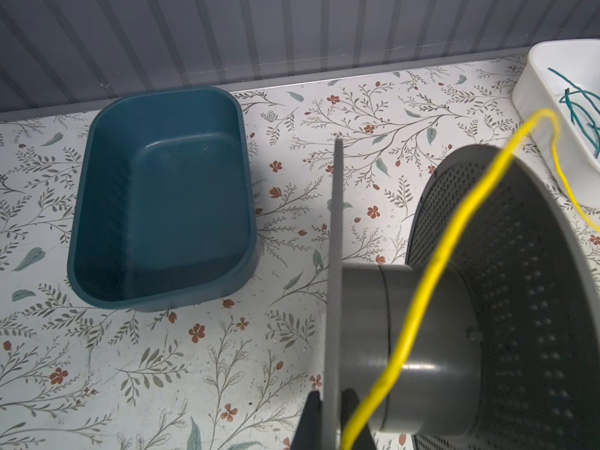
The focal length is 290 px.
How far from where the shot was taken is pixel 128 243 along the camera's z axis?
13.88 inches

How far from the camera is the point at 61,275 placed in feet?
1.138

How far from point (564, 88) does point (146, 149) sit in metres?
0.621

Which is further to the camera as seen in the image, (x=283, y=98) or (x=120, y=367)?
(x=283, y=98)

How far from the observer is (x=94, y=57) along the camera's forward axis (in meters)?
0.456

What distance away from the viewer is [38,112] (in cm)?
49.3

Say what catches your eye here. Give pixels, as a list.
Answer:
- yellow cable (455, 231)

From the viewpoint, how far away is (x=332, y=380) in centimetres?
6.9

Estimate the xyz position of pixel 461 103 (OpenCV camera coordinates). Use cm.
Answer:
(25.5, -17.6, 44.2)

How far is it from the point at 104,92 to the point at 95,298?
0.366 m

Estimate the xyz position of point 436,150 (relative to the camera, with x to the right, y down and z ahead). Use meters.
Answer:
(0.195, -0.097, 0.402)

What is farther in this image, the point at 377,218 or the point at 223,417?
the point at 377,218

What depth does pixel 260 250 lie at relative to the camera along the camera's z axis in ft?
1.135

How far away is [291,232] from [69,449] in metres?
0.271

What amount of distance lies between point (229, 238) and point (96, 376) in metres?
0.174

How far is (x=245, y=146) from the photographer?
33.2 centimetres

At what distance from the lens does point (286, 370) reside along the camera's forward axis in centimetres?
28.6

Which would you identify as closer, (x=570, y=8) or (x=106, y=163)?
(x=106, y=163)
